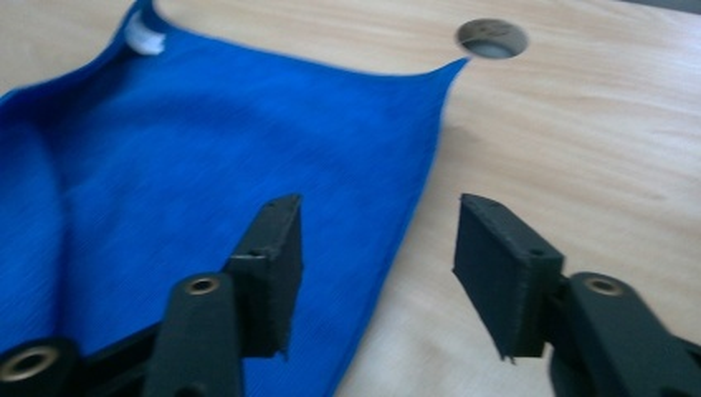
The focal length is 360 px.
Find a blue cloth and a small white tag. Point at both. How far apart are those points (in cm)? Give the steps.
Blue cloth: at (154, 143), depth ≈ 21.4 cm
Small white tag: at (144, 40), depth ≈ 26.9 cm
Difference across the image ≈ 9.4 cm
Depth difference = 26.9 - 21.4 = 5.5 cm
Straight-line distance = √(difference across the image² + depth difference²) = √(9.4² + 5.5²) = 10.9 cm
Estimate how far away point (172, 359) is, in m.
0.050
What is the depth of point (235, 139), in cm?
21.2
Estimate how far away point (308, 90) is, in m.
0.232
